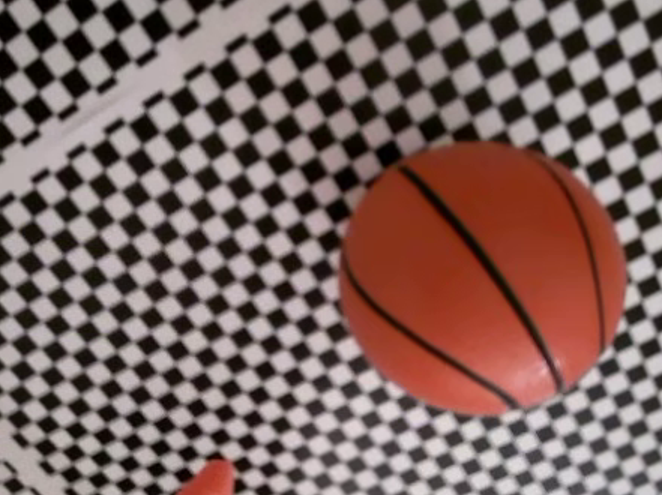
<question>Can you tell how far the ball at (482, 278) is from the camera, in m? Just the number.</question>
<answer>0.098</answer>
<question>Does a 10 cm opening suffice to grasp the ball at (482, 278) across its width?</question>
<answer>Yes.</answer>
